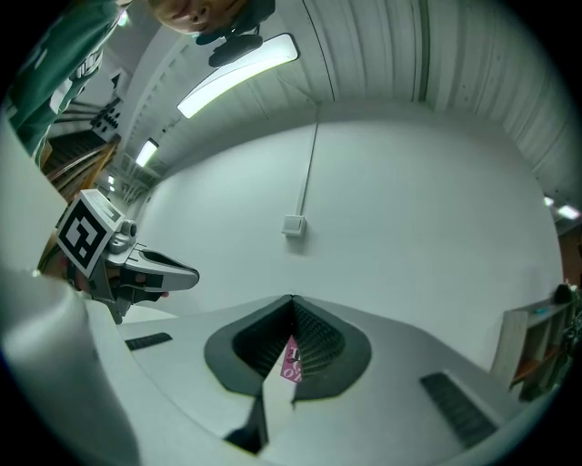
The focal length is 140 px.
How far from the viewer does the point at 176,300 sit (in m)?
0.739

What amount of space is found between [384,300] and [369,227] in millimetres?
268

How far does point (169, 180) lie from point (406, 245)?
2.975 metres

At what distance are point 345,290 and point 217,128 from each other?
6.781ft

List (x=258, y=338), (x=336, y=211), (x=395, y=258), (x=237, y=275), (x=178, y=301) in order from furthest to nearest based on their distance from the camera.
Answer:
(x=178, y=301) → (x=237, y=275) → (x=336, y=211) → (x=395, y=258) → (x=258, y=338)

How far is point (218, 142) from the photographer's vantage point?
1410 millimetres

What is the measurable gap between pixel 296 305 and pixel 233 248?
0.681 m

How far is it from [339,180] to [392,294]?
518 millimetres

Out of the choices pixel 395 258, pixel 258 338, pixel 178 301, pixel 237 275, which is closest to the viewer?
pixel 258 338

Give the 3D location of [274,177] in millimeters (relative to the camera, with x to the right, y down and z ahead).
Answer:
(-107, -310, 773)

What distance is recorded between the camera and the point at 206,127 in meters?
1.346

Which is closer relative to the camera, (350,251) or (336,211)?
(350,251)

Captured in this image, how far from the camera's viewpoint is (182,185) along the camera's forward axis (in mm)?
1387

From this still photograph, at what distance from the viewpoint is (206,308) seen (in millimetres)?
620

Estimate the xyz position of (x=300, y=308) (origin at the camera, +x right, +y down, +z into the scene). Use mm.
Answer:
(6, 56, 92)

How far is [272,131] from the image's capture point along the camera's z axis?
3.323ft

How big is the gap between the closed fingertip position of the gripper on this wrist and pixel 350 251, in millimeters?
440

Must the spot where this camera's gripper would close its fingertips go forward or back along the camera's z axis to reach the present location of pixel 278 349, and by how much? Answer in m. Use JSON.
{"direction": "back", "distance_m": 0.025}

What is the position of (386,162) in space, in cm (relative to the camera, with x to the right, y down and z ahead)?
(45.6, -33.2, 55.2)

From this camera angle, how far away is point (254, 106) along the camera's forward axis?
1068 millimetres

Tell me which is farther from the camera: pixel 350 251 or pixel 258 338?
pixel 350 251

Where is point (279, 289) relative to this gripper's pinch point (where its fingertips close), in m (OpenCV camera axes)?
(-0.044, 0.186, 0.421)

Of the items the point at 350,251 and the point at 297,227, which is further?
the point at 297,227

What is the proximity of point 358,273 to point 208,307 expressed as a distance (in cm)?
75.7

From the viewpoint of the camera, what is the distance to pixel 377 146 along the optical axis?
0.597 m

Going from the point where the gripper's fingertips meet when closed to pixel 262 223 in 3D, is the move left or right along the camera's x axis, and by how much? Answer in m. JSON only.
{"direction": "left", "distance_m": 0.144}

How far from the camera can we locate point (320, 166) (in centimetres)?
68.0
